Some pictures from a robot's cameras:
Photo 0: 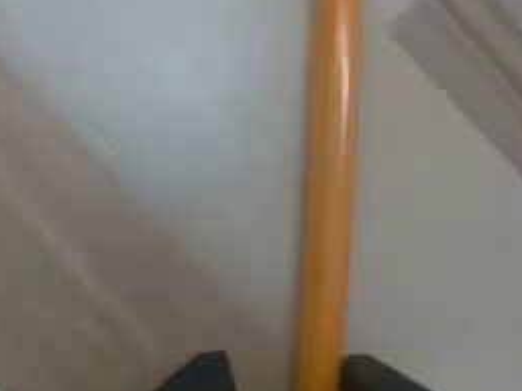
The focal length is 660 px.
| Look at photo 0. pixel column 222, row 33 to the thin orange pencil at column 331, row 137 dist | 2.3 cm |
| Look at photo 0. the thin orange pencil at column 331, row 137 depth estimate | 10.3 cm |
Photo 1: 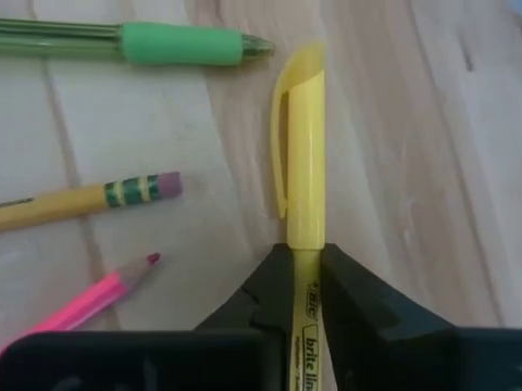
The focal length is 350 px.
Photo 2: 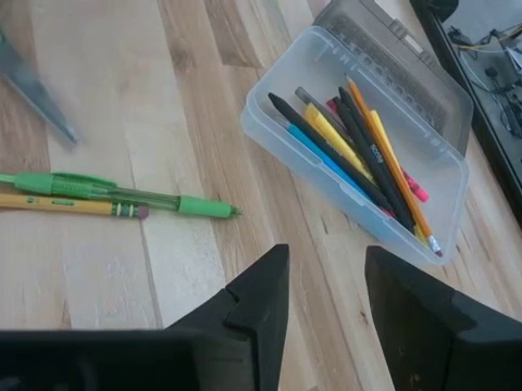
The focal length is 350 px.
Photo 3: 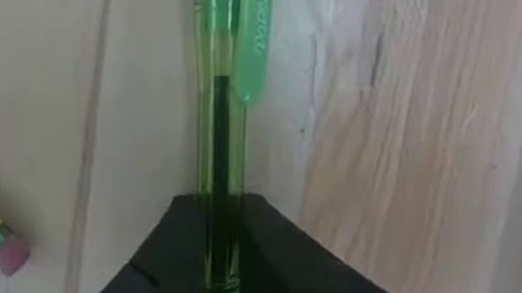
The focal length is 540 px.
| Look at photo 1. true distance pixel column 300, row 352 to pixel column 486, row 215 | 8.1 cm |
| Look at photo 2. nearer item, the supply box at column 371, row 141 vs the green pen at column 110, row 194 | the green pen |
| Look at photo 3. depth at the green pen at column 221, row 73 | 9.7 cm |
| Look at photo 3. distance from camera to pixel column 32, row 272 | 10.1 cm |
